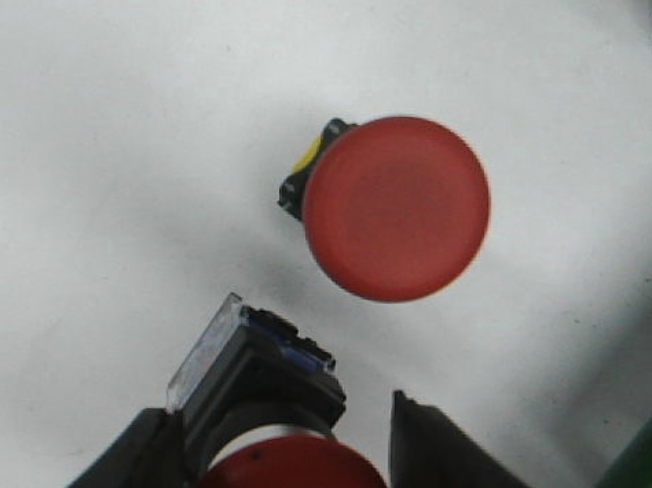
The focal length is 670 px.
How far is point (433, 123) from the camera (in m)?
0.136
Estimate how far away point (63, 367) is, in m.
0.219
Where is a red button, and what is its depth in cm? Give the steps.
Pixel: (398, 204)
Opposite edges: (303, 208), (489, 208)
Size in the image = 489 - 303 = 186 px
True size: about 3.8 cm
Distance = focal length * true size / size in the image = 670 * 3.8 / 186 = 13.7 cm
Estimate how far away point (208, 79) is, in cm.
20.3
